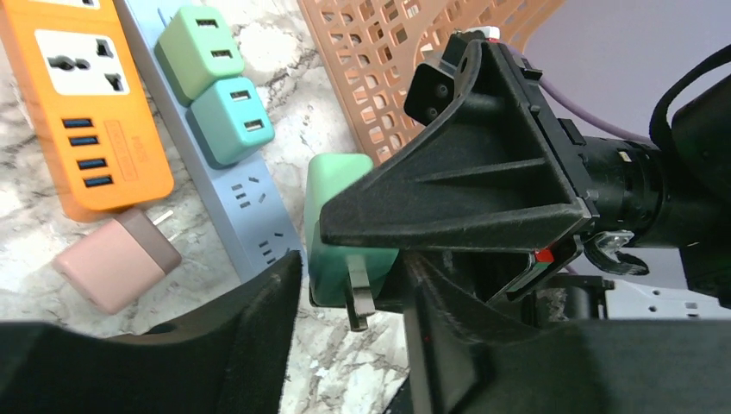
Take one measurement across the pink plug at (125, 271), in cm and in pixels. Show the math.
Real size ≈ 4.0 cm
Edge pixels: (94, 231), (143, 294)
Size in the image = √((143 - 94)² + (294 - 231)²) = 80 px
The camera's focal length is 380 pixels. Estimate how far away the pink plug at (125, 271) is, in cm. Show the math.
Distance from the camera = focal length · real size / size in the image = 380 · 4.0 / 80 = 19.0 cm
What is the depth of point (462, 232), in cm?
11.8
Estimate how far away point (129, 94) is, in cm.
21.0
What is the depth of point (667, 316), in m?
0.349
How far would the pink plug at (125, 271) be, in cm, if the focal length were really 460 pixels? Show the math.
Distance from the camera = focal length · real size / size in the image = 460 · 4.0 / 80 = 23.0 cm
